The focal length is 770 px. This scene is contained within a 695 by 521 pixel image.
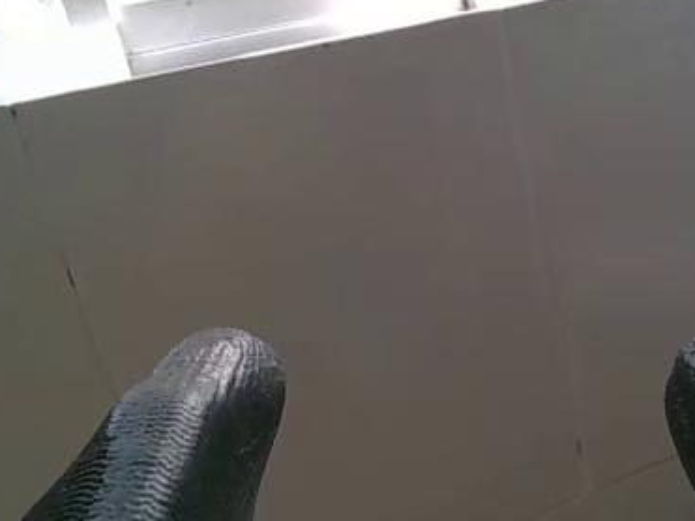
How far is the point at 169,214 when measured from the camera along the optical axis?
292 mm

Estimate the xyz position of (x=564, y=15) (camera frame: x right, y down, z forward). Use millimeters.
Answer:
(92, -103, 316)

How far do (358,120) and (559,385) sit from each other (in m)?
0.154

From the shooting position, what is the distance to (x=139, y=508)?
6.5 cm

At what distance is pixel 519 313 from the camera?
13.19 inches

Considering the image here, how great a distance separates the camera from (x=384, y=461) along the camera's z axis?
0.332 meters

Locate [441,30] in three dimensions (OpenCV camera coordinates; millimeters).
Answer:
(38, -91, 304)

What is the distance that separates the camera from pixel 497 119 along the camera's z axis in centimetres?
31.6

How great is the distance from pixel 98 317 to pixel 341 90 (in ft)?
0.410

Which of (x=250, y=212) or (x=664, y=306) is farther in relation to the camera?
(x=664, y=306)

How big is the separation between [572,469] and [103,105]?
26.0 cm

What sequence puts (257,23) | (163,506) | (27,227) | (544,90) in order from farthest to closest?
(257,23), (544,90), (27,227), (163,506)

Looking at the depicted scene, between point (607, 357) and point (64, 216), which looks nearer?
point (64, 216)

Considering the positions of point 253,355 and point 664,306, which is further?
point 664,306

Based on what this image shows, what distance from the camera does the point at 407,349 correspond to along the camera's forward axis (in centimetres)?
32.4

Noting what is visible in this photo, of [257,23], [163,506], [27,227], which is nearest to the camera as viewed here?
[163,506]

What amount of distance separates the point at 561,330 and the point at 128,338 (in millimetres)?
186

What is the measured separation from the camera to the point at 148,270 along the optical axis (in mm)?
294

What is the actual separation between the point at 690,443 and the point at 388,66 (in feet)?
0.769

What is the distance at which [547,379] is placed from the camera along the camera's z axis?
345mm

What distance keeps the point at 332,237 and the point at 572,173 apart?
0.111m

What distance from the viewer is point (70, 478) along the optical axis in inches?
2.70

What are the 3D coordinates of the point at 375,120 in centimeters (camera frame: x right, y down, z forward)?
(1.2, -5.5, 30.3)
